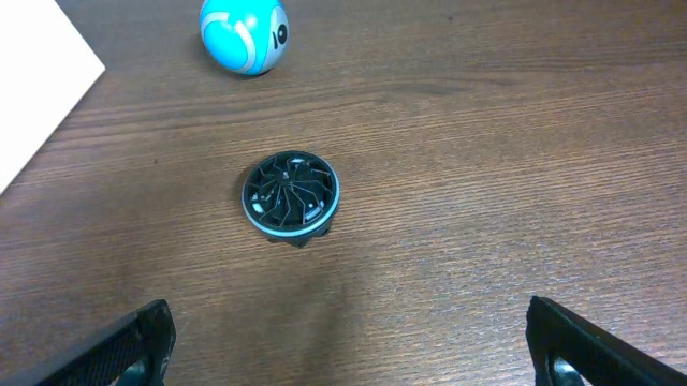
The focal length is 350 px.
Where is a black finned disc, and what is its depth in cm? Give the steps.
Pixel: (290, 198)
Edges: (243, 195), (338, 195)
Span in the image = 338 - 243 = 95 px
Real span: about 5.2 cm
Distance = focal length * real span / span in the image = 350 * 5.2 / 95 = 19.2 cm
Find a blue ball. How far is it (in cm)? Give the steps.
Pixel: (244, 25)
Edges: (202, 37), (289, 37)
Span in the image = 289 - 202 = 87 px
Real span: about 5.8 cm
Distance = focal length * real span / span in the image = 350 * 5.8 / 87 = 23.3 cm
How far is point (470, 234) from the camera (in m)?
0.197
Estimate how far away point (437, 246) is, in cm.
19.4
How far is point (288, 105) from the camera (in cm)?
24.9
